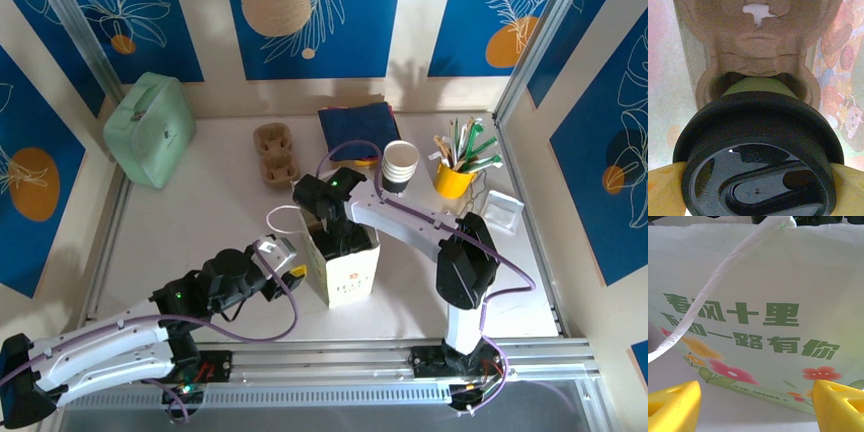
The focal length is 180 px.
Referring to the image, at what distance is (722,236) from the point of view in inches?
2.61

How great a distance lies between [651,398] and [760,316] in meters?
0.064

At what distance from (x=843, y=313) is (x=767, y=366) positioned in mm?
88

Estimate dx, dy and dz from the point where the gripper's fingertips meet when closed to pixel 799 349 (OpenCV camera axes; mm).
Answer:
(28, -18, 22)

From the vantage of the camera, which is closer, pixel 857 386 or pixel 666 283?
pixel 666 283

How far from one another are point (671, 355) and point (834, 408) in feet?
1.134

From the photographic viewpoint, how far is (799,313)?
8.9cm

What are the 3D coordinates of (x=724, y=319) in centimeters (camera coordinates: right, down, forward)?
(-2.1, -0.3, 11.2)

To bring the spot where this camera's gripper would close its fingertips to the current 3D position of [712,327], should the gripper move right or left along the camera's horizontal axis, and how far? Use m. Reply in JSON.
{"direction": "left", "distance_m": 0.031}

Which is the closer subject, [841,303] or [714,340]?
[841,303]

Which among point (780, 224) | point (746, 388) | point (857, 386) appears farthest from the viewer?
point (746, 388)

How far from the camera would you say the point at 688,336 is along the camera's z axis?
16.1 cm

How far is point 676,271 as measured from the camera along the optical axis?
0.301 ft

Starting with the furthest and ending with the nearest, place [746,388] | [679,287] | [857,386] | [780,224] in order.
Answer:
[746,388], [857,386], [679,287], [780,224]

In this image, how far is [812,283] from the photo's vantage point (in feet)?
0.238

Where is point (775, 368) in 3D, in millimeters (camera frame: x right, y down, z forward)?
(16, 38, 152)

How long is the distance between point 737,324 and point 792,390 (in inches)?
4.44

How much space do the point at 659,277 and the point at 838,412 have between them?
11.3 centimetres

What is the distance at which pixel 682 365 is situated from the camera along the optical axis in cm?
33.2

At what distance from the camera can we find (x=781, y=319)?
9.6 centimetres

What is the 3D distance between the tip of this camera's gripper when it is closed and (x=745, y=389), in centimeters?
16.8

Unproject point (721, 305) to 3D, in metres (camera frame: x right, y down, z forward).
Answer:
(-0.020, -0.011, 0.102)

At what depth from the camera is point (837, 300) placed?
0.252ft

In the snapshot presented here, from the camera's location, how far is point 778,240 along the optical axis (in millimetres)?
62

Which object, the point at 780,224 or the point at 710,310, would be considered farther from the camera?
the point at 710,310

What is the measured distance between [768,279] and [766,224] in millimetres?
24

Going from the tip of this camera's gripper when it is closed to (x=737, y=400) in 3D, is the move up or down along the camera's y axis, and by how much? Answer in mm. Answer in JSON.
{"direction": "down", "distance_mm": 86}
